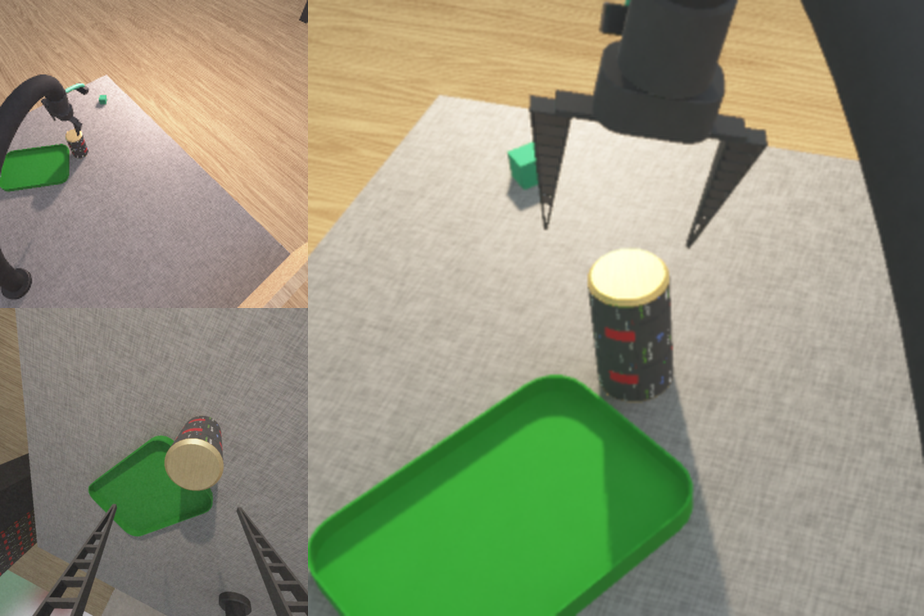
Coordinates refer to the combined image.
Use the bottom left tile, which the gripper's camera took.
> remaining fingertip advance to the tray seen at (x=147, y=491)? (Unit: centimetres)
17.4 cm.
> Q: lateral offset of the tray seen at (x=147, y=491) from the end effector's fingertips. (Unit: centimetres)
Left: 5.7 cm.
